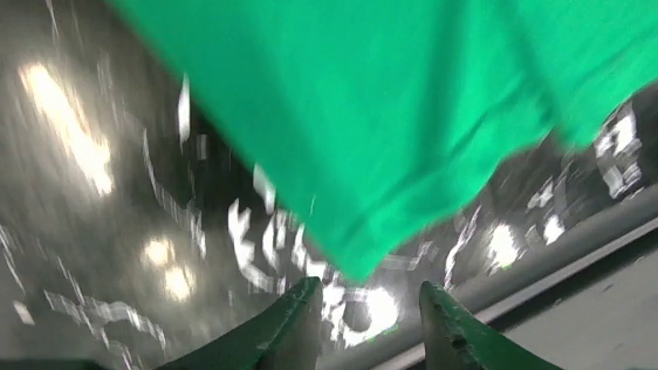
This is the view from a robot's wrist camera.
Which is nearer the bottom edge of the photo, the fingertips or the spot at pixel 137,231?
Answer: the fingertips
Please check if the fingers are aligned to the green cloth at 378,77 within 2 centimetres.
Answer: no
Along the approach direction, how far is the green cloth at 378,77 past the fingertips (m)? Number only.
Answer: 0.062
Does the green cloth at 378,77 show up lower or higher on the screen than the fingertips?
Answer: higher
